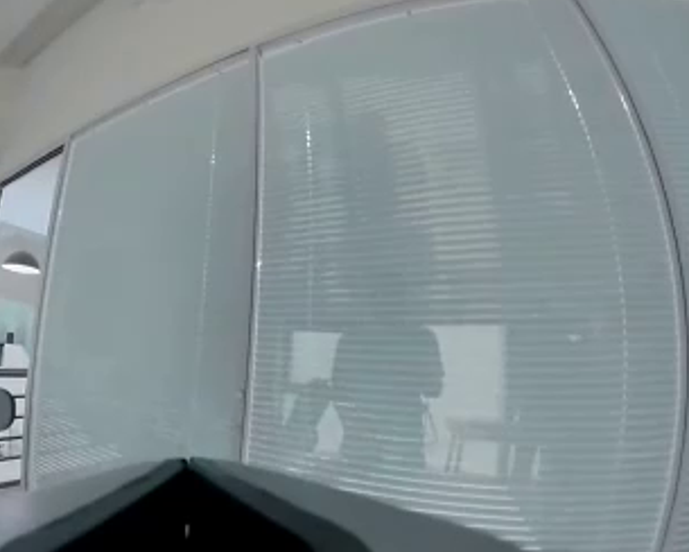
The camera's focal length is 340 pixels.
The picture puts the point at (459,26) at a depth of one hundred two centimetres.
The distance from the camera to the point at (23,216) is one hundred fifty-one centimetres.
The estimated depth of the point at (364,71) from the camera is one hundred six centimetres.
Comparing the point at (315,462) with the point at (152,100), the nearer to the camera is the point at (315,462).
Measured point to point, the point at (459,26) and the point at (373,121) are forty-five centimetres apart.
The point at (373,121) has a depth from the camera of one hundred one centimetres.
